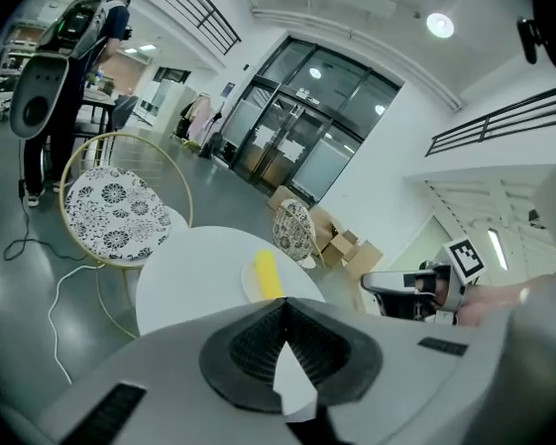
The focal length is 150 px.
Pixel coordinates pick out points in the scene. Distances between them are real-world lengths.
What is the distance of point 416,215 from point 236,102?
5.646 m

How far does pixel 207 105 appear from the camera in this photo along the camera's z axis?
3.121 m

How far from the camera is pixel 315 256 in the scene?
253.3cm

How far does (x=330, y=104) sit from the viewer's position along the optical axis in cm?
313.7

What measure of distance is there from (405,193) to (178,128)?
5.927 m

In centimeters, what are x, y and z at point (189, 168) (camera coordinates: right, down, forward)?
(-175.2, -107.1, 266.8)

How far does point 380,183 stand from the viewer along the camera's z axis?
9.573ft

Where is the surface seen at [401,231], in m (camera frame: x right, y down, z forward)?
(2.956, 0.197, 2.954)

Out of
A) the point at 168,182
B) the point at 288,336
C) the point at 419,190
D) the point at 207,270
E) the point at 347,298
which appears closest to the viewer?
the point at 288,336

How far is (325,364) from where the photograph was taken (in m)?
0.063

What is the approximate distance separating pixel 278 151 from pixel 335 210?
2092 millimetres

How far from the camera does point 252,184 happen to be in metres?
3.991

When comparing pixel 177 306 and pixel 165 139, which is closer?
pixel 177 306

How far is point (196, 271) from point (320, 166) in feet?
12.309

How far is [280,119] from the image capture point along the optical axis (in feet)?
11.506

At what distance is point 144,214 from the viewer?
19.48 inches

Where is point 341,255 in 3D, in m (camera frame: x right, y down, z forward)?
(1.066, 0.549, 2.364)

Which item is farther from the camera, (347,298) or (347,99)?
(347,99)

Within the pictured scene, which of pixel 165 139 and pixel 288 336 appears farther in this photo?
pixel 165 139

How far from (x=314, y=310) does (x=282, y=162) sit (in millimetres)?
3964

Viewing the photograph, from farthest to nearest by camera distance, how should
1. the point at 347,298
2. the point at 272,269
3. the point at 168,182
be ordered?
the point at 347,298 → the point at 168,182 → the point at 272,269

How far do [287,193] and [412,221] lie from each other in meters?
3.071

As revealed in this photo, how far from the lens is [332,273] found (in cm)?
280.7
